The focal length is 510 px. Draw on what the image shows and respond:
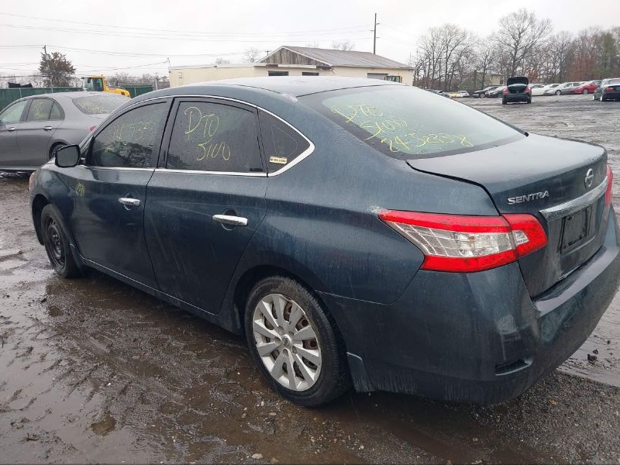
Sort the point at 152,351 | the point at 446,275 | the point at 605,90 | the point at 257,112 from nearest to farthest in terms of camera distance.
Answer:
the point at 446,275, the point at 257,112, the point at 152,351, the point at 605,90

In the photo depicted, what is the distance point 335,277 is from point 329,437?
85 centimetres

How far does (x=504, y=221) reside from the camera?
206 centimetres

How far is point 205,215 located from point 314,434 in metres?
1.34

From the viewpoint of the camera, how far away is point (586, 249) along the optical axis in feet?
8.46

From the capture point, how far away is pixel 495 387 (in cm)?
211

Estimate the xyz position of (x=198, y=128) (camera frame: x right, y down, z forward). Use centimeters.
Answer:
(-70, -65, 321)

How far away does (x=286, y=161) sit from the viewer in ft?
8.74

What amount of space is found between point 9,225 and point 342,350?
20.0ft

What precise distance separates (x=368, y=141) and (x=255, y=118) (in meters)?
0.73

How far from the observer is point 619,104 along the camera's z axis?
30.2 metres

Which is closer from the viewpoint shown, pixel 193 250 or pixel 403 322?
pixel 403 322

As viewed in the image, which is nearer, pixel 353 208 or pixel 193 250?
pixel 353 208

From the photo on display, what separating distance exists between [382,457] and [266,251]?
1.13 m

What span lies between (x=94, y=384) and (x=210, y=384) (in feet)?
2.30

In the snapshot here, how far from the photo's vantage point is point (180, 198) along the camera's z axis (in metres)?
3.13

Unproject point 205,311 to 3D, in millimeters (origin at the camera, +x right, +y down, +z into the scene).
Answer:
(-652, 497, 3200)

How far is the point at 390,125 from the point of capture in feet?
8.95

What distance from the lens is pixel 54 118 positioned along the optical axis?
897cm

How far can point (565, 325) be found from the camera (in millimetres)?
2284

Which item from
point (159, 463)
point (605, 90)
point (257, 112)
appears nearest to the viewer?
point (159, 463)

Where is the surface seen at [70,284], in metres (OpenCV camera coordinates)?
(-2.23, 0.48, 4.76)

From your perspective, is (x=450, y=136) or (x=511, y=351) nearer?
(x=511, y=351)
